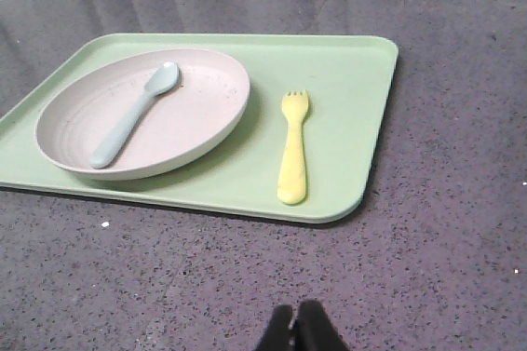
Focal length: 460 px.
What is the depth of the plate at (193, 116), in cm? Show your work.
Real size ≈ 19.0 cm
Edges: (38, 146), (249, 84)
Size in the image = √((249 − 38)² + (146 − 84)²) = 220 px
Depth = focal length × real size ÷ size in the image = 460 × 19.0 ÷ 220 = 39.7 cm
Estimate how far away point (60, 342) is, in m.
0.29
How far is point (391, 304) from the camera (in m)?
0.28
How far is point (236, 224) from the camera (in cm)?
34.4
